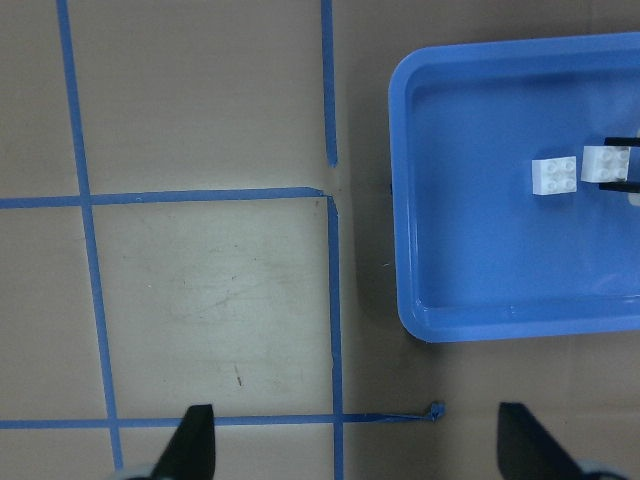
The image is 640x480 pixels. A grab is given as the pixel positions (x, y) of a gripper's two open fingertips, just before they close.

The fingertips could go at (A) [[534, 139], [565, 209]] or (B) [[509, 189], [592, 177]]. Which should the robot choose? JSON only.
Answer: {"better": "A", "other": "blocked"}

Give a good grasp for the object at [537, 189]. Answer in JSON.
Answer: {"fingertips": [[530, 141], [568, 207]]}

